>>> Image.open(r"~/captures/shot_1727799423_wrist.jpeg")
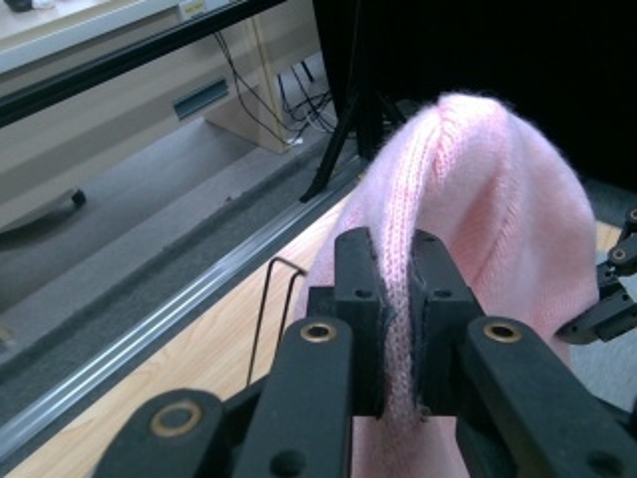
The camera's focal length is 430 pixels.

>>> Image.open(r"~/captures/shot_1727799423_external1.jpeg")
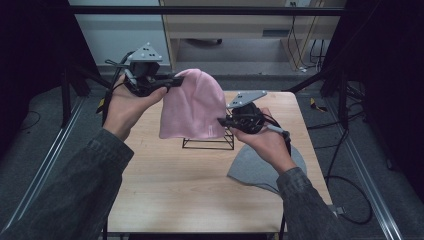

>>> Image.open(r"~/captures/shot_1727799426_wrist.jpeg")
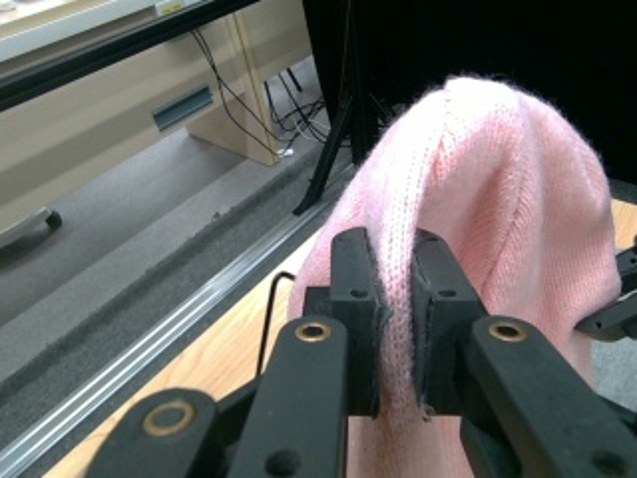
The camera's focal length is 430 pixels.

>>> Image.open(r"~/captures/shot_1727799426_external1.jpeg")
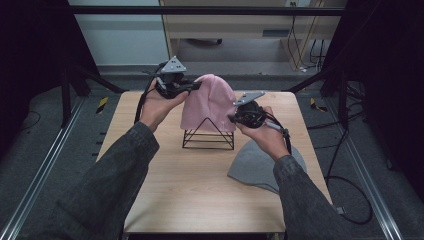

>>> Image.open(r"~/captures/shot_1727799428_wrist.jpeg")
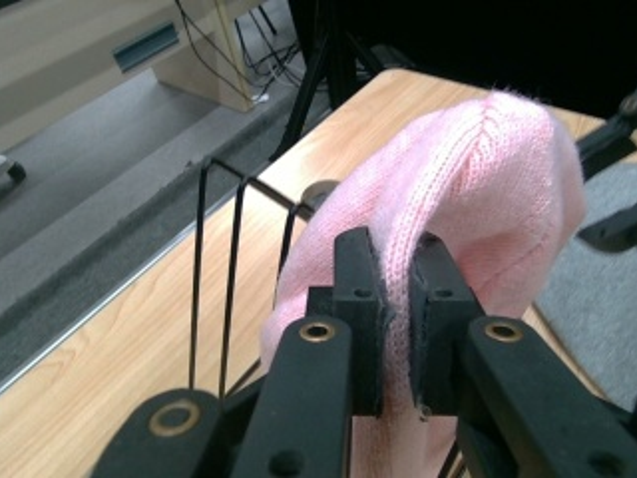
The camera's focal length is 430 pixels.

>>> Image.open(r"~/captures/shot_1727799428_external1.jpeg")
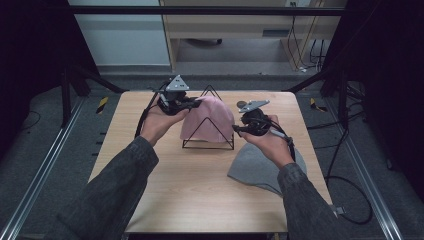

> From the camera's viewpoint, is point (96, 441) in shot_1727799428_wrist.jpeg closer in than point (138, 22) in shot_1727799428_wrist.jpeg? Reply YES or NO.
YES
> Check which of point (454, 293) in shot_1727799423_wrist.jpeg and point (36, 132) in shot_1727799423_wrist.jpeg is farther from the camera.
point (36, 132) in shot_1727799423_wrist.jpeg
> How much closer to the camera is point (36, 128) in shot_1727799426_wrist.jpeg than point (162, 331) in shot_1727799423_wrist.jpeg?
17.3 cm
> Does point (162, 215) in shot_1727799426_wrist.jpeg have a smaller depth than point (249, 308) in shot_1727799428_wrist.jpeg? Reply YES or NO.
NO
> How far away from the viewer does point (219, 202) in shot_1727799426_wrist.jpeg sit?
approx. 160.0 cm
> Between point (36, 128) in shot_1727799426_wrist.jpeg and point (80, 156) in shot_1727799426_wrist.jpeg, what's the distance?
approx. 12.4 cm
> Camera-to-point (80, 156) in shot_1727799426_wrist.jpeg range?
approx. 119.9 cm
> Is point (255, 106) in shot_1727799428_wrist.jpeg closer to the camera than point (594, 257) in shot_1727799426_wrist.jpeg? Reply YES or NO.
NO
